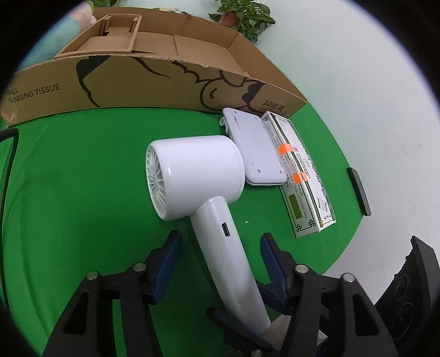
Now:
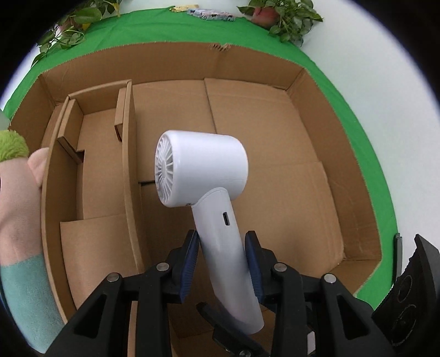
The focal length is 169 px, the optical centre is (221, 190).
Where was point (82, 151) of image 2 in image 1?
[107, 33]
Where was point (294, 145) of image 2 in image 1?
[227, 63]
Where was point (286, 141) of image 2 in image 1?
[220, 60]
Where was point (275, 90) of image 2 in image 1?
[219, 46]
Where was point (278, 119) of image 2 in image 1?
[217, 54]
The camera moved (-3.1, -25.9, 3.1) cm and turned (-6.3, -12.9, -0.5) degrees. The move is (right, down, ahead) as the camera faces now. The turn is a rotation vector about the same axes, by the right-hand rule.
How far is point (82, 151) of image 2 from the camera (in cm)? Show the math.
Match in image 1: (107, 33)
Lens distortion: too large to triangulate
Estimated depth ≈ 12.0 cm
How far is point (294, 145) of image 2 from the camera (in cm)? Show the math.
Match in image 1: (227, 63)
Lens distortion: too large to triangulate
Estimated depth ≈ 23.6 cm
